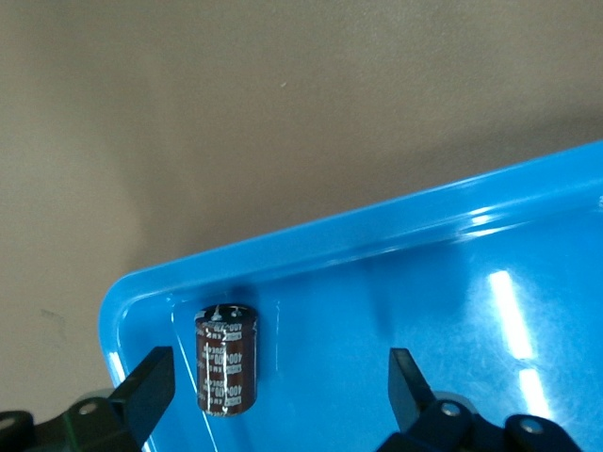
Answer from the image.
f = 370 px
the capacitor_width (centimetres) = 2.8
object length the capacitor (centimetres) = 5.2
